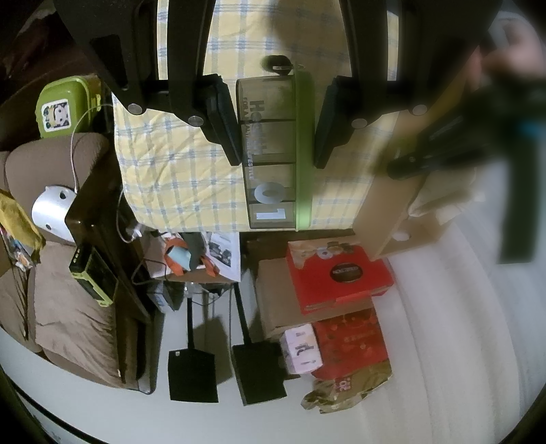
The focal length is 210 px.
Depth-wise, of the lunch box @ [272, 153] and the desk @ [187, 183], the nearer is the lunch box.
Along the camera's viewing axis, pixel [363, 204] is 37.9 cm out.
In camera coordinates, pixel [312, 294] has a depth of 57.6 cm.
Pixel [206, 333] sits 85.6 cm from the camera.
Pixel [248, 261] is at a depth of 75.6 cm.
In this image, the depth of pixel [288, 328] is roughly 61.0 cm.
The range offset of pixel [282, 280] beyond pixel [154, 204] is 41.0 cm.
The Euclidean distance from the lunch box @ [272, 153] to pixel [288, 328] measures 63.4 cm.
